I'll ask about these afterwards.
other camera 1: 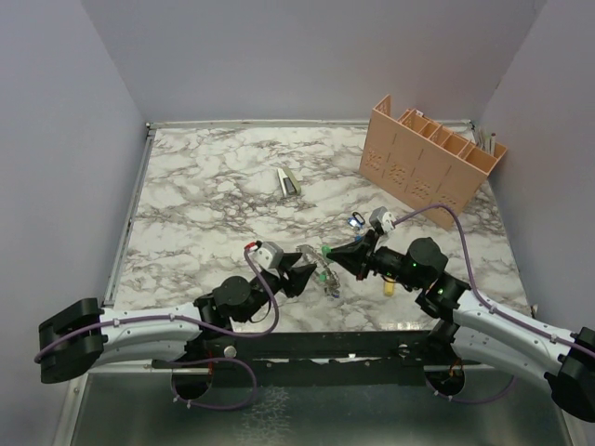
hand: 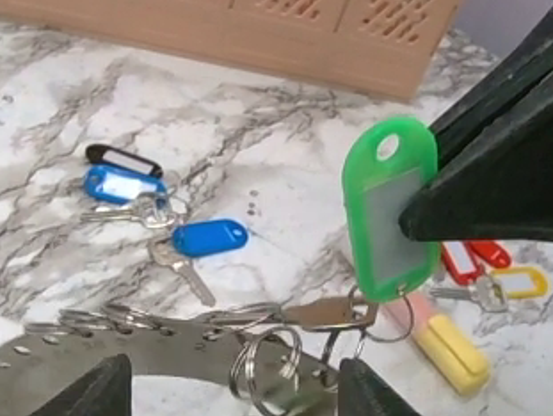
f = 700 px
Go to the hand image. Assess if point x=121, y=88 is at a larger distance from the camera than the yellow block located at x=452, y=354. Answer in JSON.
{"value": true}
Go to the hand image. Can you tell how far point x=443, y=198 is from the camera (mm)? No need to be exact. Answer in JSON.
{"value_mm": 147}
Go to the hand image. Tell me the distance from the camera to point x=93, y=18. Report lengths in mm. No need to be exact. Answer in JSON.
{"value_mm": 513}
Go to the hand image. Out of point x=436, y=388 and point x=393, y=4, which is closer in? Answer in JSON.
{"value": "point x=436, y=388"}
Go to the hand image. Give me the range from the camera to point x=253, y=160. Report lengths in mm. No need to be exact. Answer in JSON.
{"value_mm": 476}
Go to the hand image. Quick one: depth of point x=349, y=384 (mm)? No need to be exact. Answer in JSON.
{"value_mm": 123}
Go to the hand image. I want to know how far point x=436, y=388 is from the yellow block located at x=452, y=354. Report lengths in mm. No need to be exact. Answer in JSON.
{"value_mm": 21}
